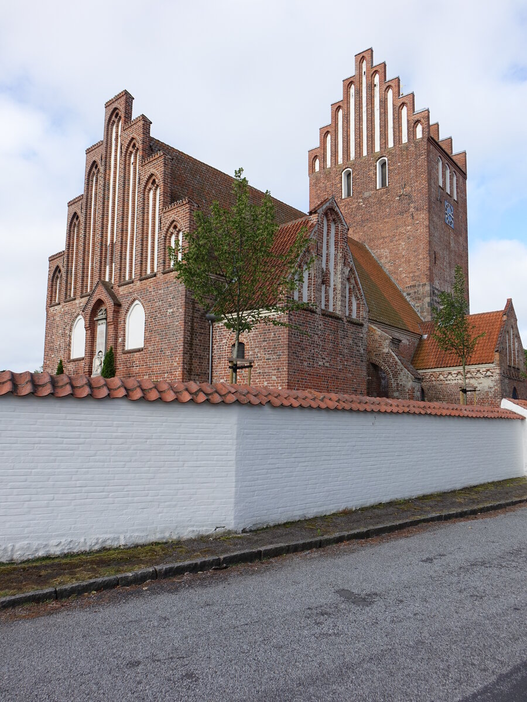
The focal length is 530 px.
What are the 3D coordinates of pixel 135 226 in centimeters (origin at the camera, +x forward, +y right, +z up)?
(1741, -419, 407)

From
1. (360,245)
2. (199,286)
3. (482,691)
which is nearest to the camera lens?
(482,691)

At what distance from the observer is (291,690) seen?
329 centimetres

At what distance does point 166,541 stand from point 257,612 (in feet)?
8.18

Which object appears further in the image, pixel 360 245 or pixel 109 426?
pixel 360 245

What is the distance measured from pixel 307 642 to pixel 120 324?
1484 cm

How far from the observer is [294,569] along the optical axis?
6.10 meters

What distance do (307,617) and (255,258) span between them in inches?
315

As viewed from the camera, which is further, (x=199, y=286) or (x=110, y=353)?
(x=110, y=353)

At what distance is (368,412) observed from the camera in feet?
32.2

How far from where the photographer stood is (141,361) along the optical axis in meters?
16.4

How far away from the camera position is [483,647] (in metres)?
3.90

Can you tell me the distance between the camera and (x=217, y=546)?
21.8 feet

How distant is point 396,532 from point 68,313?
1519 centimetres

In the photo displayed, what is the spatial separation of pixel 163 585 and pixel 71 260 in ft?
55.5

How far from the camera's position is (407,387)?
19688 mm

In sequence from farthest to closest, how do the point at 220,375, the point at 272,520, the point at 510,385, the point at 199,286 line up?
the point at 510,385 > the point at 220,375 > the point at 199,286 > the point at 272,520

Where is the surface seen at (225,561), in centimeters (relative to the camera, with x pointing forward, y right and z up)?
(621, -45, -247)

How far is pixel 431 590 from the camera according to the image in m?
5.27

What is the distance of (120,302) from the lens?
17547mm

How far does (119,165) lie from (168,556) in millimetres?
15653

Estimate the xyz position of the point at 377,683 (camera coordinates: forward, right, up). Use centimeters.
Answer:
(336, 72, -210)

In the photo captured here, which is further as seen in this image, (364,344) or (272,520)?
(364,344)
